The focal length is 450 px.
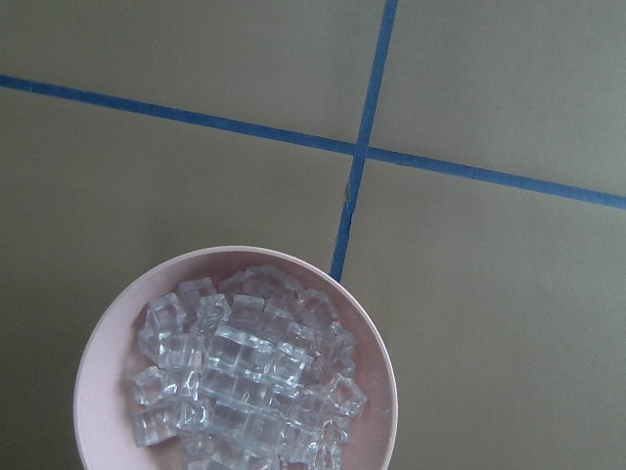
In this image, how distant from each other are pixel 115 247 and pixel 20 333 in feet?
0.35

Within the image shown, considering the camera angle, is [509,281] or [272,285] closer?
[272,285]

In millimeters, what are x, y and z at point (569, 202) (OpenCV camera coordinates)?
(216, -26, 382)

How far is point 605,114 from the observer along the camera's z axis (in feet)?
1.26

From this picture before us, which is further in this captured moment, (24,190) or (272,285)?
(24,190)

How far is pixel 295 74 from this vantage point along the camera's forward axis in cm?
38.7

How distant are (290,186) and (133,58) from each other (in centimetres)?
17.5

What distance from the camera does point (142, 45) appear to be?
38.9 cm

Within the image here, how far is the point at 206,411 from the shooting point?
0.32 metres

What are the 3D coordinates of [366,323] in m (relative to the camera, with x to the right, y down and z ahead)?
(0.033, 0.057, 0.288)

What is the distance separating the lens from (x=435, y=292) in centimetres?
37.9

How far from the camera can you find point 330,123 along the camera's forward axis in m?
0.39

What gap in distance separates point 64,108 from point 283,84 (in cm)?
18.9

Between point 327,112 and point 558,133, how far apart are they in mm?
198

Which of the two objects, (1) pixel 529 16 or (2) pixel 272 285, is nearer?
(2) pixel 272 285

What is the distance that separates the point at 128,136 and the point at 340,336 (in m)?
0.24

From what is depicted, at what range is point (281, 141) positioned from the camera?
1.265ft

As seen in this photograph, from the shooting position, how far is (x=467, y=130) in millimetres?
384

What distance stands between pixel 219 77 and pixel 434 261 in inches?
9.49

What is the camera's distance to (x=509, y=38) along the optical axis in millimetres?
387

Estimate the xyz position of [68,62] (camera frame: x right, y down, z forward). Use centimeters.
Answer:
(-21.2, -14.8, 38.9)
